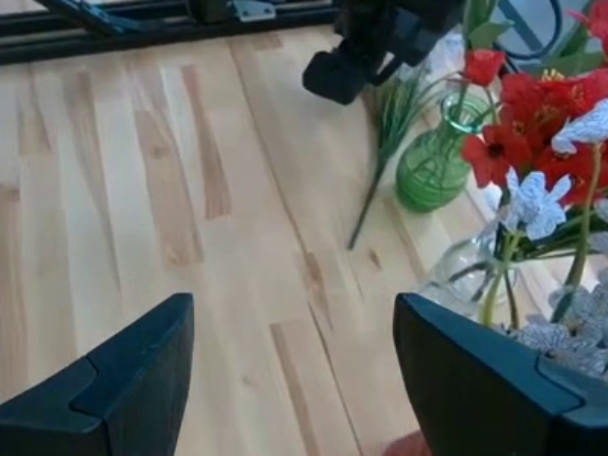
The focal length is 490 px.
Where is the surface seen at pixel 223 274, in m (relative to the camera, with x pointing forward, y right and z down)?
(0.491, -0.081, 0.047)

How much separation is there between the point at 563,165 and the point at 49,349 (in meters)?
0.423

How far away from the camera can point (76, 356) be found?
0.428 m

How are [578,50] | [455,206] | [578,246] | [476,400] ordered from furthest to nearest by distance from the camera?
[455,206] > [578,50] > [578,246] > [476,400]

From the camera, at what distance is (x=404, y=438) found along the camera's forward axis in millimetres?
417

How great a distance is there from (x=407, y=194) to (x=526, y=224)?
1.190ft

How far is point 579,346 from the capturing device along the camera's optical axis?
177 mm

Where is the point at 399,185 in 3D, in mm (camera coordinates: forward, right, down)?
(553, 103, -46)

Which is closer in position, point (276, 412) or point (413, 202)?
point (276, 412)

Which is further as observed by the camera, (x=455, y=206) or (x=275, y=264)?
(x=455, y=206)

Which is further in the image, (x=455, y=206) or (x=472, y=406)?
(x=455, y=206)

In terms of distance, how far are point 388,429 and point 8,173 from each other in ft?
1.541

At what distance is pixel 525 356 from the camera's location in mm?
78

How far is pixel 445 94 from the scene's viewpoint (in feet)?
2.174

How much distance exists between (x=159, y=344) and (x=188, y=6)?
0.670 meters

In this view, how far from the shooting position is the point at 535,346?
18.4 centimetres

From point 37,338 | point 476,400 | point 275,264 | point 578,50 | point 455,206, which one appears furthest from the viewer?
point 455,206

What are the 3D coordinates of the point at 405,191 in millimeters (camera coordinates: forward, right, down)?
(540, 107, -39)

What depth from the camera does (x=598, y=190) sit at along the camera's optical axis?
27.1 centimetres

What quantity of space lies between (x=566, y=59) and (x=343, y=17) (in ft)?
0.850

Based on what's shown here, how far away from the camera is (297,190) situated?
55.8 centimetres

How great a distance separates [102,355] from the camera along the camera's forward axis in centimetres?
7.1

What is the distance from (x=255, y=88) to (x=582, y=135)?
47.5 centimetres
